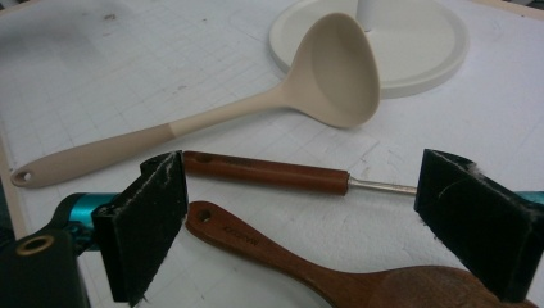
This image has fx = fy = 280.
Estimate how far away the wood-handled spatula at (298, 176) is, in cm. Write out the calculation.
Real span ≈ 1.7 cm
Opposite edges: (297, 188), (301, 164)
Span in pixels = √((301 - 297)² + (188 - 164)²) = 24 px
Depth = focal length × real span / span in pixels = 280 × 1.7 / 24 = 19.8 cm
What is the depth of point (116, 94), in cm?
29.2
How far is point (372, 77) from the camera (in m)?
0.201
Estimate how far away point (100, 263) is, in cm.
18.0
